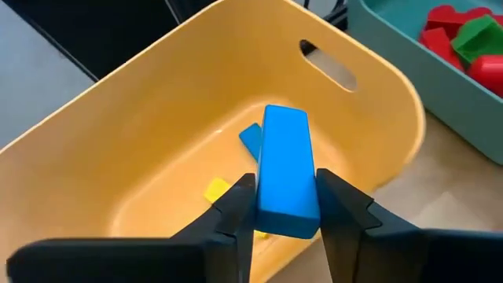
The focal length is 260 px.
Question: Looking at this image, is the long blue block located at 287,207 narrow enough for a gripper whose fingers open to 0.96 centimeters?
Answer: no

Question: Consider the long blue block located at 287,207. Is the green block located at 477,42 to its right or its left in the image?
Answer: right

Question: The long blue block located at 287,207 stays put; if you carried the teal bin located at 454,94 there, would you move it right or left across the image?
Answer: left

